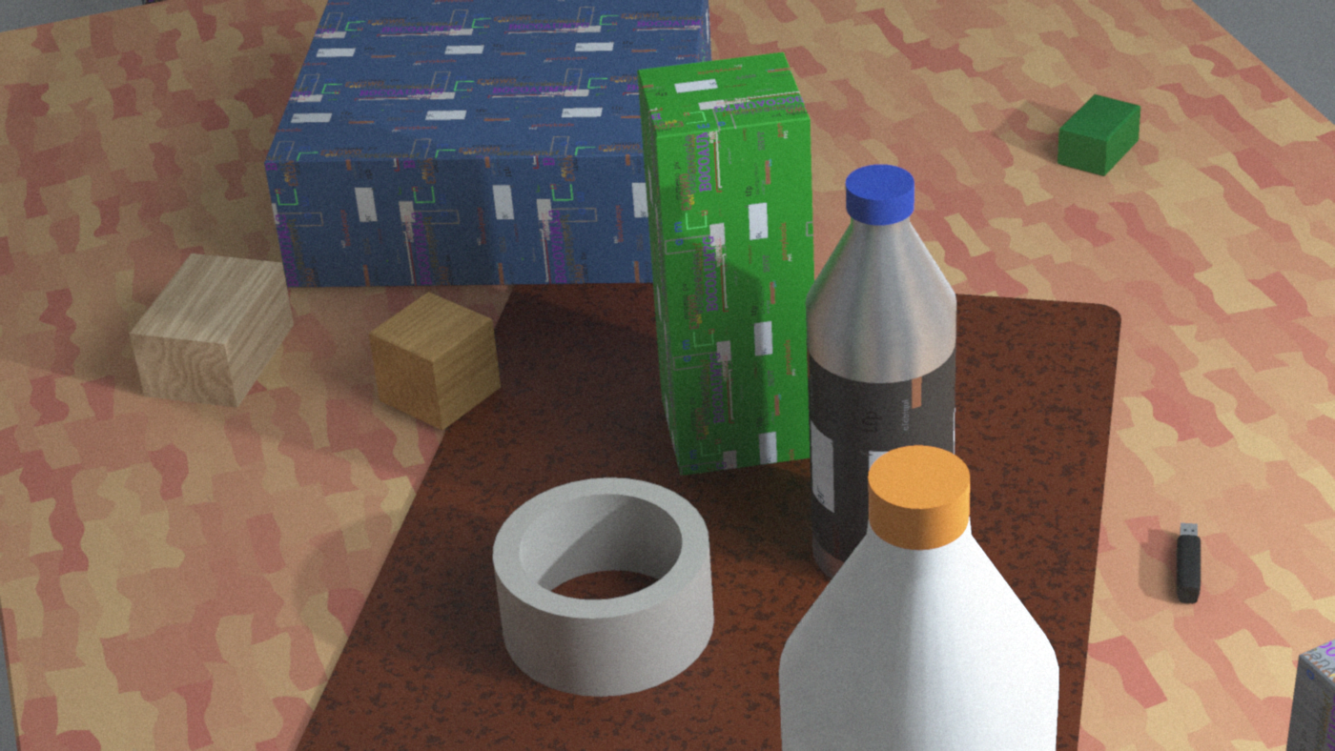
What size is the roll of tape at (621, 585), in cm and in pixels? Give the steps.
Real size ~ 9.8 cm
Edges: (497, 595), (710, 578)
Apparent size = sqrt((710 - 497)**2 + (595 - 578)**2) = 214 px
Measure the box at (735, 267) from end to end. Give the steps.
Real size ~ 21.1 cm
Edges: (720, 60), (751, 465)
Apparent size = sqrt((751 - 720)**2 + (465 - 60)**2) = 406 px
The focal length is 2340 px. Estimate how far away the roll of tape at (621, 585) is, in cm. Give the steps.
Distance from the camera = focal length * real size / apparent size = 2340 * 9.8 / 214 = 107.2 cm
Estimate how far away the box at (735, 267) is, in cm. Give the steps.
Distance from the camera = focal length * real size / apparent size = 2340 * 21.1 / 406 = 121.6 cm
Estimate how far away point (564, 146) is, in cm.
130.7
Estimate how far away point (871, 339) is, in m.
1.032
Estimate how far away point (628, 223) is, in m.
1.322
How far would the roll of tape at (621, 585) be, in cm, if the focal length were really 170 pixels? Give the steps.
Distance from the camera = focal length * real size / apparent size = 170 * 9.8 / 214 = 7.8 cm
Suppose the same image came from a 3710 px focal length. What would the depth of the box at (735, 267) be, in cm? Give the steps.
Distance from the camera = focal length * real size / apparent size = 3710 * 21.1 / 406 = 192.8 cm
